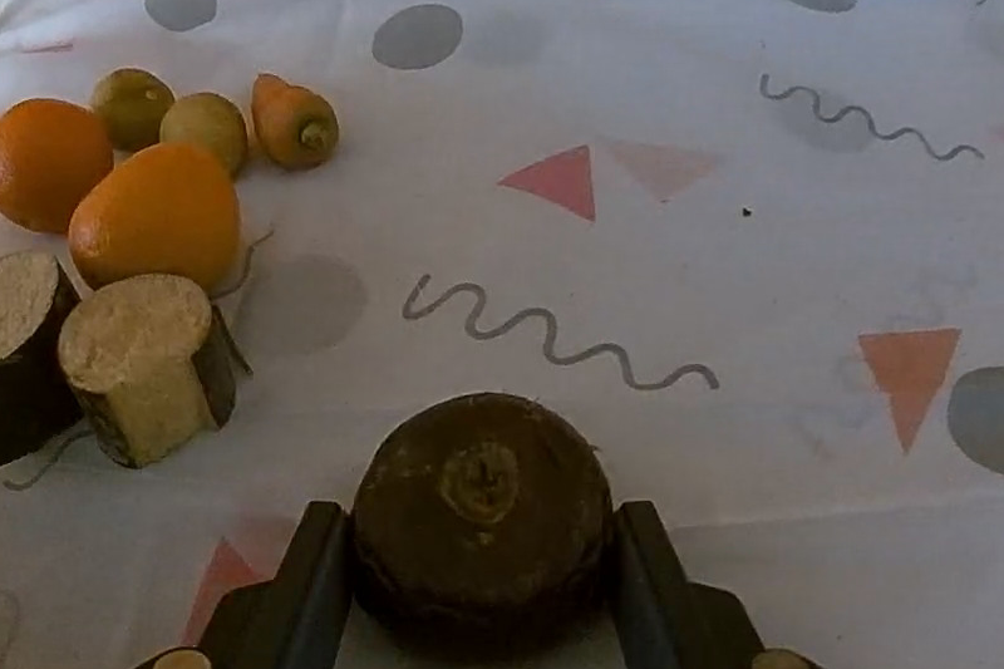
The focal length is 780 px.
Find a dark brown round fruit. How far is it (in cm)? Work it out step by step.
Pixel: (483, 507)
Edges: (480, 394), (480, 655)
Apparent size = 655 - 394 = 261 px
Physical size: about 3.9 cm
Depth = focal length * physical size / apparent size = 780 * 3.9 / 261 = 11.7 cm
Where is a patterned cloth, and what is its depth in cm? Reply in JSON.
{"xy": [993, 252], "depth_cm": 15.6}
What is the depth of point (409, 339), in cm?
16.0
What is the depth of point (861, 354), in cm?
14.3
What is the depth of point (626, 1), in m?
0.24
